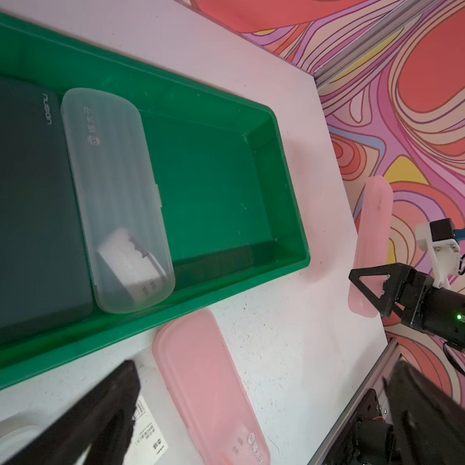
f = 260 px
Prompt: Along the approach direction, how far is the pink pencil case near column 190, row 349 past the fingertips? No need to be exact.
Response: 14cm.

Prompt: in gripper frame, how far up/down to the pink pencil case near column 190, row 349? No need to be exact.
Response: Down by 15cm.

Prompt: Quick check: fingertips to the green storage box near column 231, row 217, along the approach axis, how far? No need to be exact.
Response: 29cm.

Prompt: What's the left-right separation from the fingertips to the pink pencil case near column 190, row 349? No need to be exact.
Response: Left by 8cm.

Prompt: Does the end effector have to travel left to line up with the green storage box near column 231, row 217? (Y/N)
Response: Y.

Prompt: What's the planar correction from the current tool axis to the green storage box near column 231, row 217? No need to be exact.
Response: Left by 5cm, down by 7cm.

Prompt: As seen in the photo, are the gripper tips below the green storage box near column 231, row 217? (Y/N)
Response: Y.

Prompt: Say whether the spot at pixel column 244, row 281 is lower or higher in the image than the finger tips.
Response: Higher.

